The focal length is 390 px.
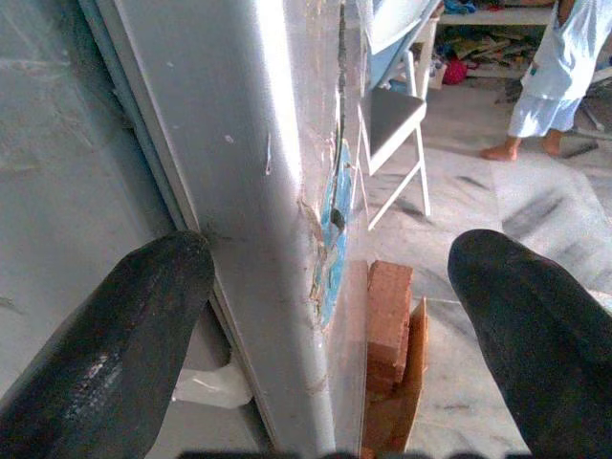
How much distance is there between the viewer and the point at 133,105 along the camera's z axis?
0.08 metres

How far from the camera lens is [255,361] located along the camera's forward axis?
0.447 ft

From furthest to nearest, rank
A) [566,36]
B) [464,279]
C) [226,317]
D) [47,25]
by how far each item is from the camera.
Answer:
1. [566,36]
2. [226,317]
3. [464,279]
4. [47,25]

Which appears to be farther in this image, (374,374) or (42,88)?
(374,374)

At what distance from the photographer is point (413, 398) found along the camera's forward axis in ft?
2.49

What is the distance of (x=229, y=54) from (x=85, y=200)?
0.192 feet

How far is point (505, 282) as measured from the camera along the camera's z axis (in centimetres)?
7.9

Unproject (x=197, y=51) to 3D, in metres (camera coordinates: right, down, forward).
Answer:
(-0.020, -0.032, 0.071)

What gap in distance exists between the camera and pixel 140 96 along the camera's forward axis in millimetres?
79

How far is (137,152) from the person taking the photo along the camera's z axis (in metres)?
0.10

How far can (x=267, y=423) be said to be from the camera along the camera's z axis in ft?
0.55

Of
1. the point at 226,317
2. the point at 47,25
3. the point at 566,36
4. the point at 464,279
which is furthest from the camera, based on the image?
the point at 566,36

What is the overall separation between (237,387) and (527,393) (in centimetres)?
11.7

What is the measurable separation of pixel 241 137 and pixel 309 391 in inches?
4.03

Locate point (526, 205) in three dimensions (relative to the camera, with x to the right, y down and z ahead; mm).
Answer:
(675, -71, 1197)

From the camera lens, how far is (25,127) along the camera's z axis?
0.09m

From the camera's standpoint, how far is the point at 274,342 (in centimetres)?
12.4

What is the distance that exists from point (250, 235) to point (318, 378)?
72 mm

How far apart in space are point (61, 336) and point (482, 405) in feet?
2.98

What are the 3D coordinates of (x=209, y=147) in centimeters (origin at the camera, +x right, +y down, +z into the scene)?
(-2.1, -1.7, 8.3)

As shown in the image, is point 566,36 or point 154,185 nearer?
point 154,185

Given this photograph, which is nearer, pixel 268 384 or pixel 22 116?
pixel 22 116
